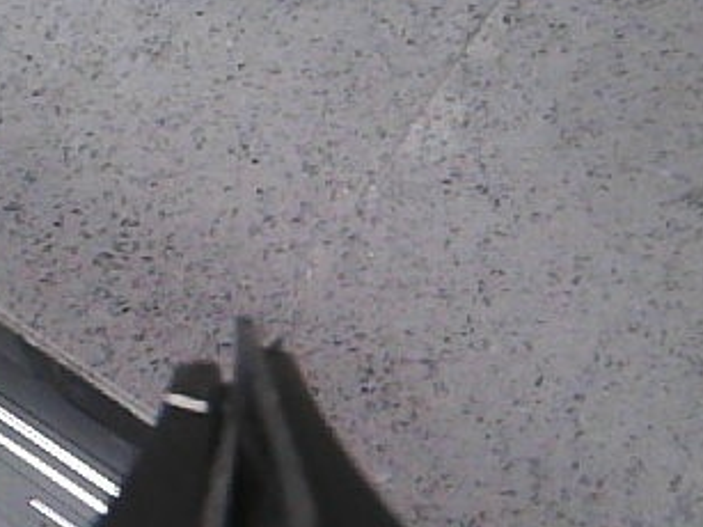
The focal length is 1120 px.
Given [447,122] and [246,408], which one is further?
[447,122]

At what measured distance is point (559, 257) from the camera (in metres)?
0.346

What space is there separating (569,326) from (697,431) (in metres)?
0.042

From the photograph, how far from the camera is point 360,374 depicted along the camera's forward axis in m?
0.324

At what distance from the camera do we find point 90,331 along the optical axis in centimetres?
32.0

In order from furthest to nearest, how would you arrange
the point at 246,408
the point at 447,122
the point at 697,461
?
the point at 447,122
the point at 697,461
the point at 246,408

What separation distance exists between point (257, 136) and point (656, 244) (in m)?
0.124

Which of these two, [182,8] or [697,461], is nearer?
[697,461]

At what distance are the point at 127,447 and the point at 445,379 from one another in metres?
0.103

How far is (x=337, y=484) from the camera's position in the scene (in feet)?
0.295

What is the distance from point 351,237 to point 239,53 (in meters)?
0.074

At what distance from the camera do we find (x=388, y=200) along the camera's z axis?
13.70 inches

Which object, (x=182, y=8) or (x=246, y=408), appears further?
(x=182, y=8)

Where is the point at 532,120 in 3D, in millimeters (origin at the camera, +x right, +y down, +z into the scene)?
(57, -46, 366)

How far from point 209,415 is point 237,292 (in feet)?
0.758

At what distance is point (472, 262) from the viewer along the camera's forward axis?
34.2 centimetres

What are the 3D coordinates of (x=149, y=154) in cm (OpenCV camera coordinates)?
(-6.2, -3.3, 34.5)

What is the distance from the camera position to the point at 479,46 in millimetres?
376

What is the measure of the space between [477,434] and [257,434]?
0.230 metres

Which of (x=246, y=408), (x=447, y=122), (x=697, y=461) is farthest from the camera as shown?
(x=447, y=122)

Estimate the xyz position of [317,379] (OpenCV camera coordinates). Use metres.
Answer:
(-0.010, 0.032, 0.322)

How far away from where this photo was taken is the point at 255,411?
0.101 meters

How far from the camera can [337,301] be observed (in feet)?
1.090
